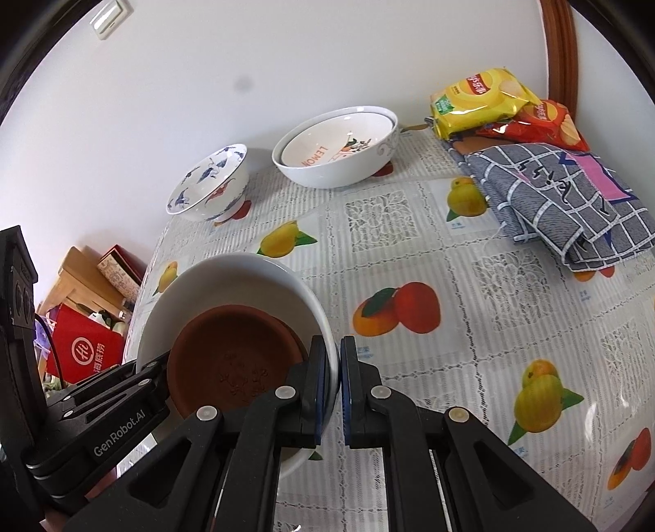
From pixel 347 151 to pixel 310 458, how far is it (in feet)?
1.391

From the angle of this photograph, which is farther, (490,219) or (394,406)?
(490,219)

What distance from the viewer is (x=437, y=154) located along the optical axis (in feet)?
1.088

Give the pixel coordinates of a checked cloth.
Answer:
(565, 200)

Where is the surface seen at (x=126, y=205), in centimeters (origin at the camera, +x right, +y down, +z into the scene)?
(-56.3, -20.1, 49.5)

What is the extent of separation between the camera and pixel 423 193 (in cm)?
29.2

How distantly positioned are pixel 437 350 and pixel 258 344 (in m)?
0.152

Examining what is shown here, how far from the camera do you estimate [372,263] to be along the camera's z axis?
26.7 cm

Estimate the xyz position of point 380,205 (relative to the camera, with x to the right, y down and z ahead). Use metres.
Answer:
(0.060, -0.092, 0.304)

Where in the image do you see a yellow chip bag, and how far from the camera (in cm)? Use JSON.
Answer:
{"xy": [481, 100], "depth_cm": 25.3}

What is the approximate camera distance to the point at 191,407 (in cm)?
9.9

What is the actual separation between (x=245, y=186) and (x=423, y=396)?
393 mm

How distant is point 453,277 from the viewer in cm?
22.8

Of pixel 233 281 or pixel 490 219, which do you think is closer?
pixel 233 281

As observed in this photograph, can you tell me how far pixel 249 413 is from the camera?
6.6cm

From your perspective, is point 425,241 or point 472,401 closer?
point 472,401

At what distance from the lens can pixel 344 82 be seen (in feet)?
1.137

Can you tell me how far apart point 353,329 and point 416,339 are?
0.060 meters

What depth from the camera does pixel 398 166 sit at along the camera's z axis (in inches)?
13.49
